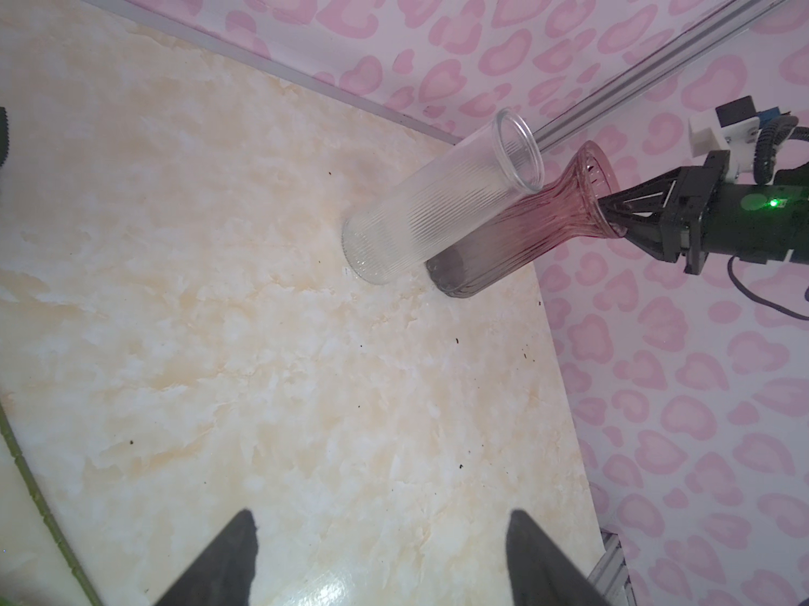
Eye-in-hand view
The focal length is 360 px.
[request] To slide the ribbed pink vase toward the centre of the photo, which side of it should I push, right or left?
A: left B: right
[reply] B
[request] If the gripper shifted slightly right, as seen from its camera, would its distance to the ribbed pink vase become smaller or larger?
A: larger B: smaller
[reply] B
